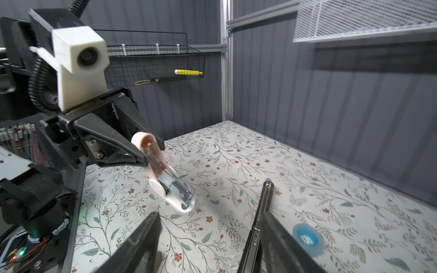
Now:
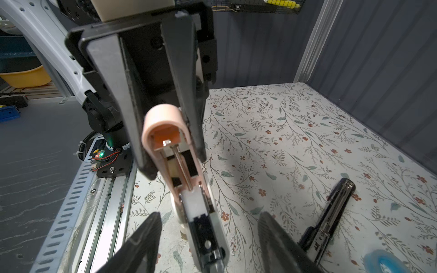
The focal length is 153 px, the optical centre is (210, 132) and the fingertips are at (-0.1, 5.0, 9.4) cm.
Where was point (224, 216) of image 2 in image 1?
[177, 257]
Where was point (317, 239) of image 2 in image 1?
[253, 237]
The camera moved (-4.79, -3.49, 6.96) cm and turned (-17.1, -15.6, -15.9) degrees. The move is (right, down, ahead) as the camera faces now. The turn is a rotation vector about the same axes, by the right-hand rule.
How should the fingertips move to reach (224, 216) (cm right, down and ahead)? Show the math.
Same point in image 1: (177, 257)
Lens distortion: small
Corrected for the turn = (177, 257) rotated by (17.1, 15.6, 15.9) degrees = (200, 186)
Parallax in y = 186 - 216 = -30 px
Pixels from centre = 186 - 132 = 54 px
Depth = (focal length * move down - pixels from centre * move ahead) / parallax = (153 * (-3.49) - 54 * 6.96) / (-30) = (-533.97 - 375.84) / (-30) = -909.81 / (-30) = 30.3 cm
Right of the camera ≈ 2.7 cm
Down from the camera ≈ 15.5 cm
From the fingertips = (right, down, depth) - fingertips = (2.7, 15.5, 30.3) - (-0.1, 5.0, 9.4) = (2.8, 10.5, 20.9) cm
Between the fingers? no
